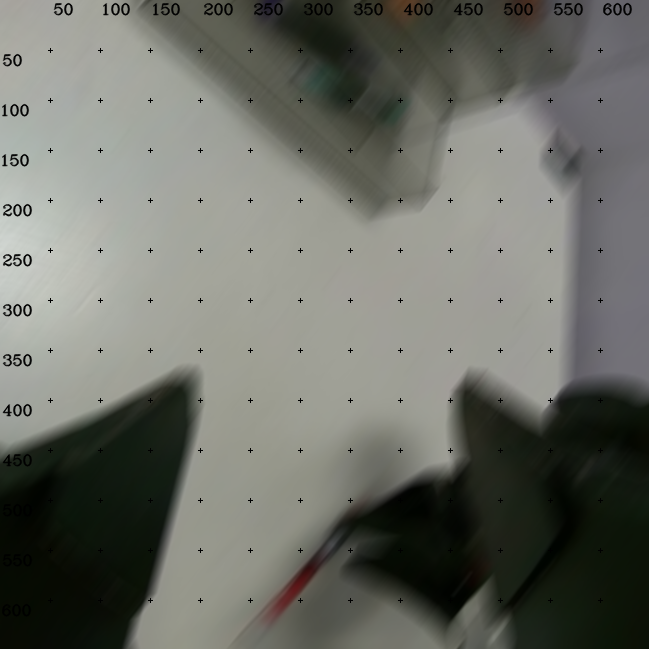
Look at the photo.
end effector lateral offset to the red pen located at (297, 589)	Left by 1 inch
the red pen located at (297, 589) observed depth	15 inches
